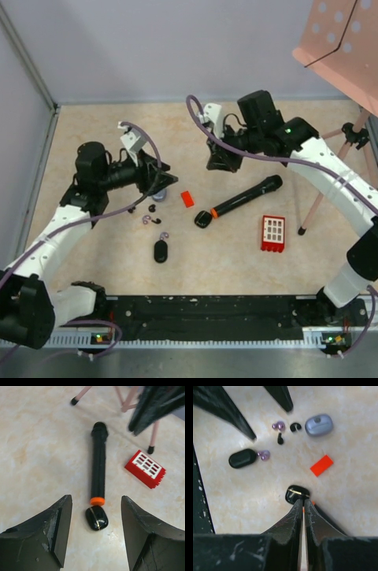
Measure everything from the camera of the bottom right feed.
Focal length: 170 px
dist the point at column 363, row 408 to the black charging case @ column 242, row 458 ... 30 cm.
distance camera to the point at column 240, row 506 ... 42 cm.
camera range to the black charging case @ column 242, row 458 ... 40 cm.
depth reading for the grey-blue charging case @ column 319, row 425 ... 36 cm.
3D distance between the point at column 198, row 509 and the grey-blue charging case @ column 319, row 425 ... 35 cm.
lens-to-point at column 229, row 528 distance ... 42 cm.
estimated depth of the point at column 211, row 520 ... 43 cm.
